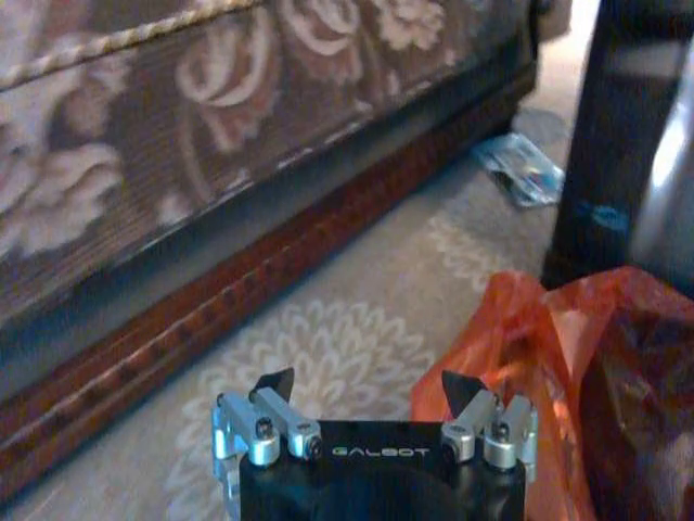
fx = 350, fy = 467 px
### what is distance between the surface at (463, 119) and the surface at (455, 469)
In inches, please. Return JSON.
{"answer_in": 38.5}

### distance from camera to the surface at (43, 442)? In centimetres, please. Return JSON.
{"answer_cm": 43.6}

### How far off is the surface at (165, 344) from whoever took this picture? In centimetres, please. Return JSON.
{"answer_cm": 51.7}

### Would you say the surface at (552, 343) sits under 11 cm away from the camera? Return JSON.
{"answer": false}

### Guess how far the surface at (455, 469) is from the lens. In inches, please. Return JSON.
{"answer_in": 4.6}

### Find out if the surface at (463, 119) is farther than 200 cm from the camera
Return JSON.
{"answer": false}

